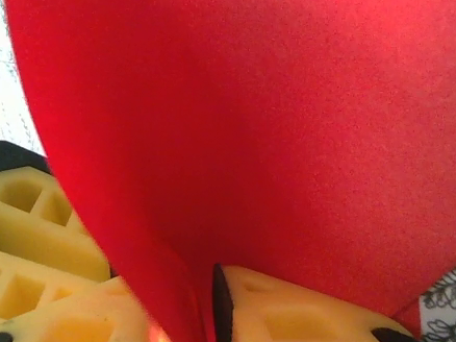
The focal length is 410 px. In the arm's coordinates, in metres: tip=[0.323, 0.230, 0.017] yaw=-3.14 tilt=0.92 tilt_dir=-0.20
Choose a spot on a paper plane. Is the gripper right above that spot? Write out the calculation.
Paper plane: at (266, 88)
Spot straight below the gripper: (191, 285)
Gap right in the picture ≈ 0.013 m
Gap up in the picture ≈ 0.046 m
Picture right, in the arm's axes = (cos(yaw), sin(yaw)) = (cos(-3.14), sin(-3.14)) = (-1.000, -0.002)
Picture up, in the arm's axes = (-sin(yaw), cos(yaw)) = (0.002, -1.000)
Move = gap right × picture right + gap up × picture up = 0.013 × (-1.000, -0.002) + 0.046 × (0.002, -1.000) = (-0.013, -0.046) m
New position = tip + move = (0.323, 0.230) + (-0.013, -0.046) = (0.310, 0.184) m
Length of the move = √((-0.013)² + (-0.046)²) = 0.048 m
Lined up (within 0.02 m)? 0.048 ≥ 0.02, so no
